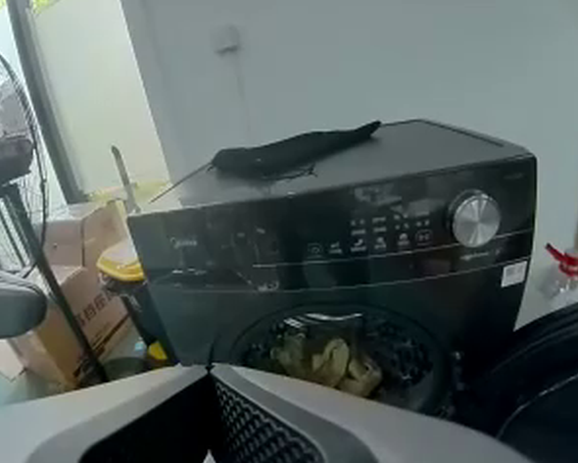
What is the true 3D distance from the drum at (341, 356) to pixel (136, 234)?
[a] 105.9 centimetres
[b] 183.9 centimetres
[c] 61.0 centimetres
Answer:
c
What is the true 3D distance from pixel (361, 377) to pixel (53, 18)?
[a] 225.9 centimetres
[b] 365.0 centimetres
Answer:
a
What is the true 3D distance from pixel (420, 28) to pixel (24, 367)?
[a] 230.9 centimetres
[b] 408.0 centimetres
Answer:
a
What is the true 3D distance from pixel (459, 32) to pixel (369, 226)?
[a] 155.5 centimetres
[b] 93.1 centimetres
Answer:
b
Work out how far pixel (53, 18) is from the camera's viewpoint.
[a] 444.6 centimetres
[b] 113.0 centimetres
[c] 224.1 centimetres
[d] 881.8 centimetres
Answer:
b
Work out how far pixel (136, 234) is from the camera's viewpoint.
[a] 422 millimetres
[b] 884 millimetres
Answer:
a
